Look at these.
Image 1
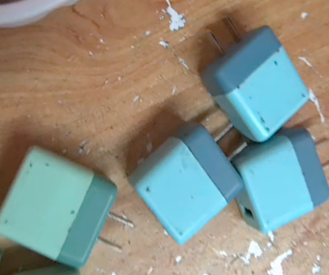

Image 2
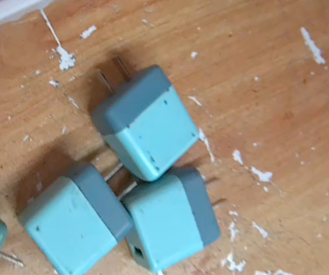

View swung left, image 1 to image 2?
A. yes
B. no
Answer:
B. no
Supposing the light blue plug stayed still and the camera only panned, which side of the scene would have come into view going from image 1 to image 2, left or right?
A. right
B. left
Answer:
A. right
